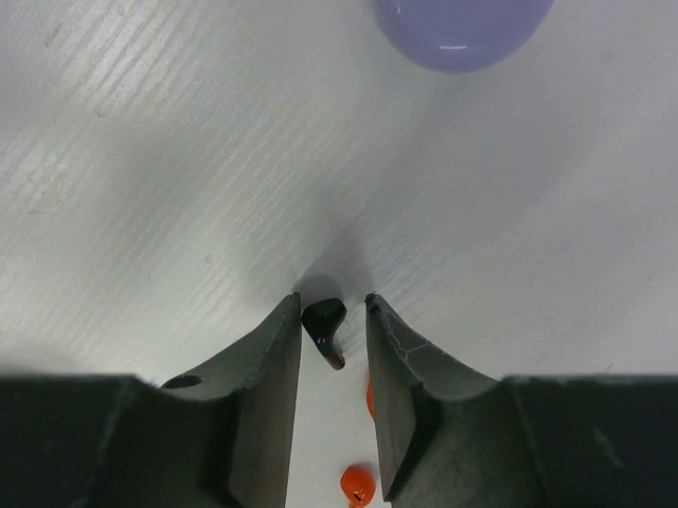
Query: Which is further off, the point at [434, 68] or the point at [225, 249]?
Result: the point at [225, 249]
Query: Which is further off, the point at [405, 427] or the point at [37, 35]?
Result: the point at [37, 35]
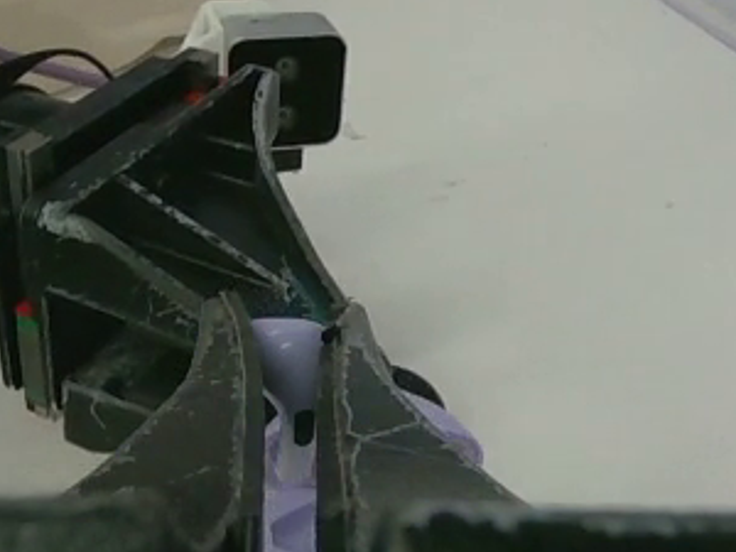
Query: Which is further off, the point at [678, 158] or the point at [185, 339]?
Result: the point at [678, 158]
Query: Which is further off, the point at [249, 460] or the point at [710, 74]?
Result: the point at [710, 74]
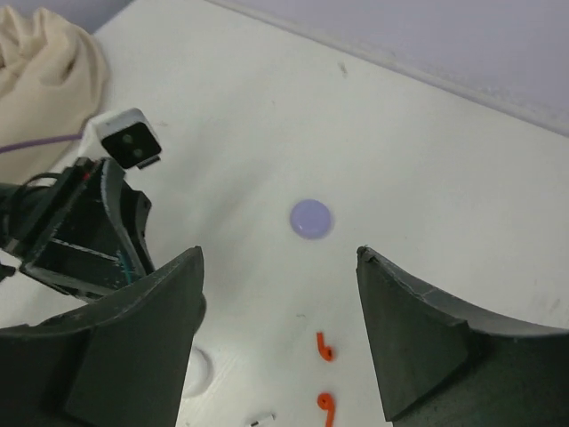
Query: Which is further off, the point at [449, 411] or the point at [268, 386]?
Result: the point at [268, 386]
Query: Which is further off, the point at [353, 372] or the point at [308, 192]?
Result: the point at [308, 192]
